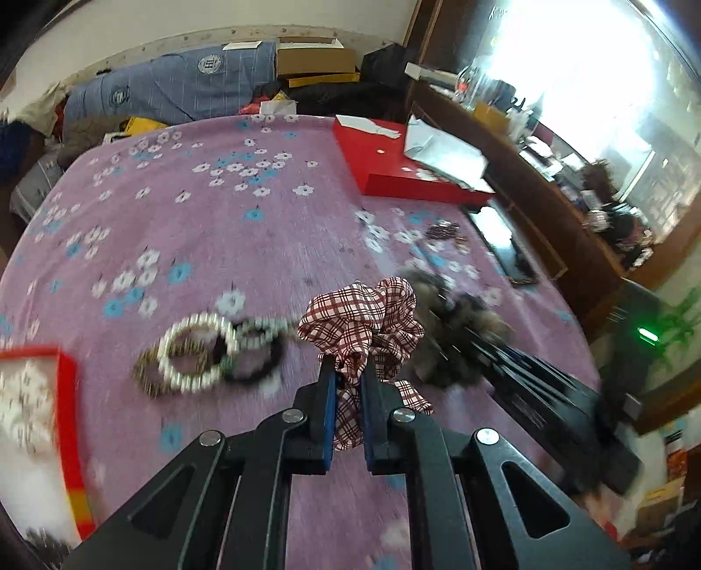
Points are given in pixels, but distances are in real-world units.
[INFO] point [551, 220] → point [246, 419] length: 62.2 cm
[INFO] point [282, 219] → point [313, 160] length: 15.2 cm
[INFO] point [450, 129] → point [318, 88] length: 57.7 cm
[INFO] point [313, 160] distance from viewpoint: 37.8 cm
